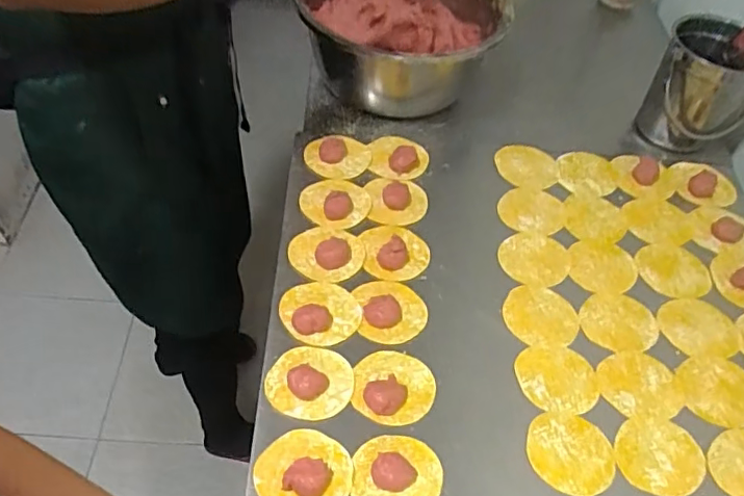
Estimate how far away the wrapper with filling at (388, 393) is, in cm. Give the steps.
Opposite edges: (353, 388), (436, 388)
Physical size ≈ 8.2 cm
Size in pixels = 436 - 353 = 83 px
Focal length ≈ 600 px
Distance = focal length * physical size / size in pixels = 600 * 8.2 / 83 = 59.3 cm
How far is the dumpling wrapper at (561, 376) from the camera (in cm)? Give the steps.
Opposite edges: (516, 380), (596, 380)
Physical size ≈ 8.2 cm
Size in pixels = 596 - 516 = 80 px
Distance = focal length * physical size / size in pixels = 600 * 8.2 / 80 = 61.5 cm
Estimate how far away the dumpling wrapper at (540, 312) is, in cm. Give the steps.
Opposite edges: (501, 315), (578, 315)
Physical size ≈ 8.5 cm
Size in pixels = 578 - 501 = 77 px
Distance = focal length * physical size / size in pixels = 600 * 8.5 / 77 = 66.2 cm
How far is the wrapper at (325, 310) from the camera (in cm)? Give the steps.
Opposite edges: (278, 313), (362, 313)
Physical size ≈ 8.9 cm
Size in pixels = 362 - 278 = 84 px
Distance = focal length * physical size / size in pixels = 600 * 8.9 / 84 = 63.6 cm
